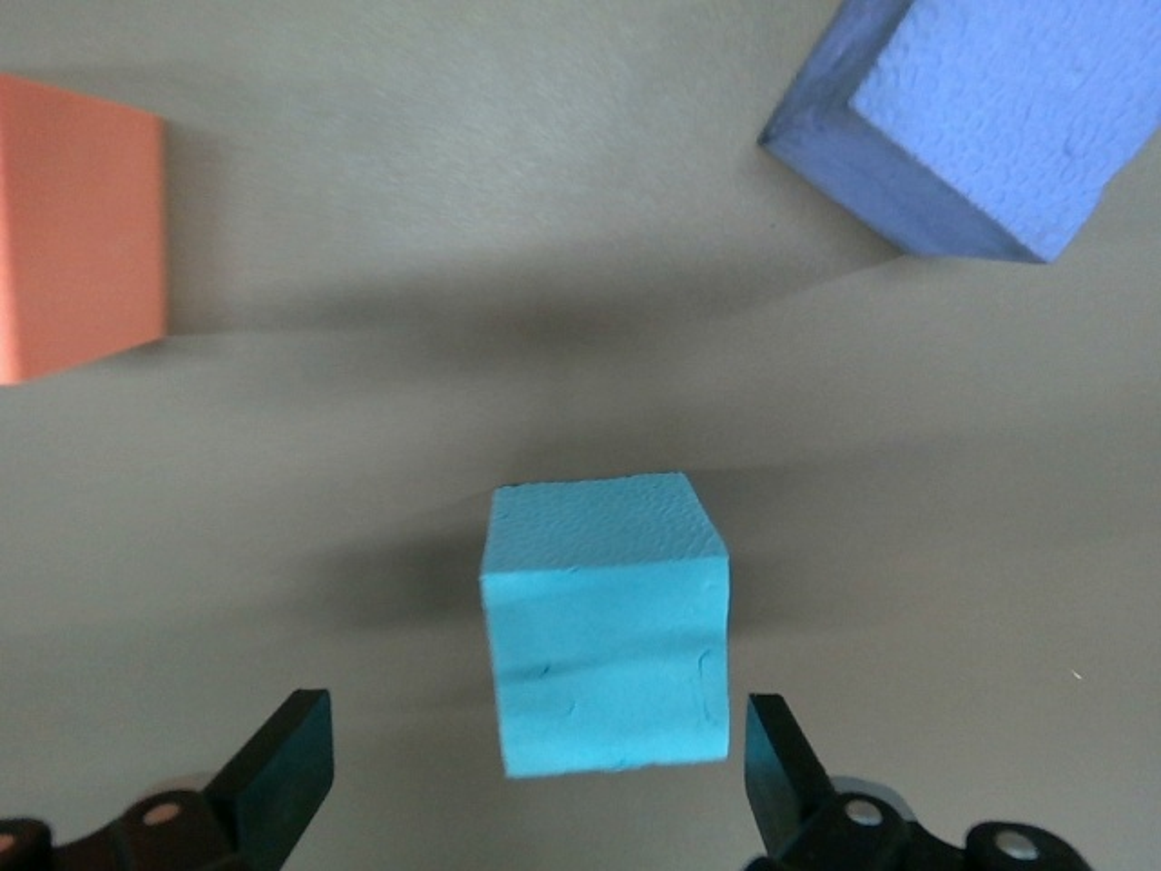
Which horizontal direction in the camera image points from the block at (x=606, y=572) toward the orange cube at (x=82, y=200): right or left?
Left.
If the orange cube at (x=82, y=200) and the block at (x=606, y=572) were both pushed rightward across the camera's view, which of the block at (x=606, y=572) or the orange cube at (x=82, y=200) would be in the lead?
The block.
